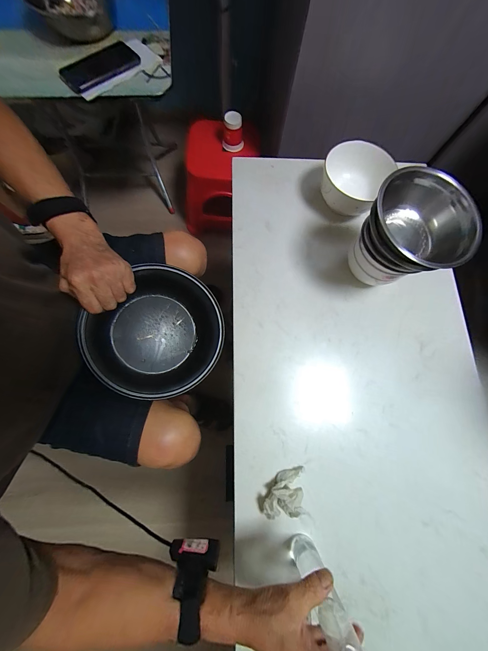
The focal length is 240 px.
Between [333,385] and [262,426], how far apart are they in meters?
0.16

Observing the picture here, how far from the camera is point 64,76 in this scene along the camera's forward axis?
0.50 m

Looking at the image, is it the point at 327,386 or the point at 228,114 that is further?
the point at 228,114

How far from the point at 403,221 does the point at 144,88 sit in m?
0.60

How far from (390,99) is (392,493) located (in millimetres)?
1030

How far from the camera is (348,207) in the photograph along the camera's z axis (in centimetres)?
48.9

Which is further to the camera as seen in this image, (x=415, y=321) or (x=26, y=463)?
(x=26, y=463)

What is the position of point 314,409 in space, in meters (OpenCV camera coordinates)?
(0.134, 0.159, 0.447)

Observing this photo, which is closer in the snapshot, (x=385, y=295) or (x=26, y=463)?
(x=385, y=295)

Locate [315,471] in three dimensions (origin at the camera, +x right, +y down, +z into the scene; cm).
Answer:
(12.9, 26.2, 42.4)

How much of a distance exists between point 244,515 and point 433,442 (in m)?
0.37

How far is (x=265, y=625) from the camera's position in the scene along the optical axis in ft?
0.85

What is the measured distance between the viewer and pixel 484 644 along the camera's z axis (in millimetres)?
367

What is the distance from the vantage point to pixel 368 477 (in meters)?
0.42

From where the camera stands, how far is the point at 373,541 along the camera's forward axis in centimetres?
39.7

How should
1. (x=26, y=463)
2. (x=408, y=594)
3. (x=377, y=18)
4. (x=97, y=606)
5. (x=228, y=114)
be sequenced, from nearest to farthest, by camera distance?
(x=97, y=606) → (x=408, y=594) → (x=377, y=18) → (x=228, y=114) → (x=26, y=463)

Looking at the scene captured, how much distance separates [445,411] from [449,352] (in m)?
0.12

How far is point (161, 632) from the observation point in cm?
26.0

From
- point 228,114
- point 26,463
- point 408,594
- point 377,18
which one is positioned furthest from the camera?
point 26,463

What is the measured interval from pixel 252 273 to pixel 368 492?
1.509ft

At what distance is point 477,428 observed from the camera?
1.482 feet

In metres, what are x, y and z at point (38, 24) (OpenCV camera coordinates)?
(-0.425, -0.623, 0.490)

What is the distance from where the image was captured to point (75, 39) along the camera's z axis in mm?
499
